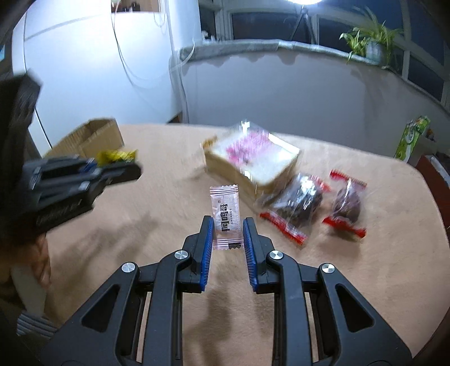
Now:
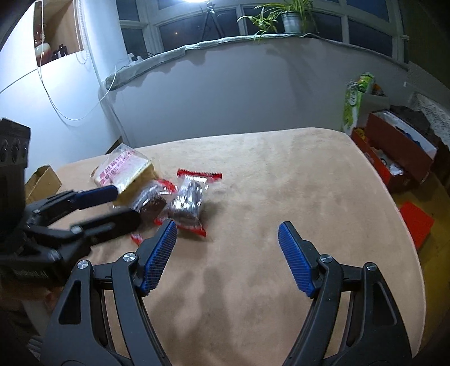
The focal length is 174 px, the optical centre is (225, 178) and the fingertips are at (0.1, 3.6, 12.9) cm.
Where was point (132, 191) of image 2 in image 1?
[280, 179]
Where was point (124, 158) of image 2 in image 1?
[260, 140]
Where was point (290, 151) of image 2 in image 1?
[392, 176]
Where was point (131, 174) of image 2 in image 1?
[278, 161]
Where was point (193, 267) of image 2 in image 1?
[354, 266]
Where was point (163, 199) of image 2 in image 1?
[322, 196]
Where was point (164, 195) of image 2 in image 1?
[322, 193]
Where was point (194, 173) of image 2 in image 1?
[350, 179]
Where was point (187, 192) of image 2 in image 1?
[353, 196]
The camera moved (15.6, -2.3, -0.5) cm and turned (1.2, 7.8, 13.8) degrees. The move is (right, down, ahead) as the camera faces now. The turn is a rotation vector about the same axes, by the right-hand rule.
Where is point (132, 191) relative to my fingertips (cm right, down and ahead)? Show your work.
Match in image 1: (280, 179)
Lens distortion: too large to triangulate
Depth ≈ 19.9 cm
Right of the camera ≈ -11.9 cm
Down from the camera ≈ 1.6 cm
From the fingertips = (right, down, depth) - fingertips = (-11.9, 1.6, 19.9) - (0.1, 3.6, 12.9) = (-12.0, -2.0, 7.0) cm
Between the fingers? no
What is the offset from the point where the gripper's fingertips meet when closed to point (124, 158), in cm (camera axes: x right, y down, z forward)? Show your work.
Match in image 1: (260, 140)
Lens distortion: too large to triangulate
Depth ≈ 22.9 cm
Right of the camera ≈ -15.2 cm
Down from the camera ≈ -3.0 cm
From the fingertips = (right, down, depth) - fingertips = (-15.2, -3.0, 22.9) - (0.1, 3.6, 12.9) = (-15.3, -6.6, 10.0) cm
Between the fingers? no
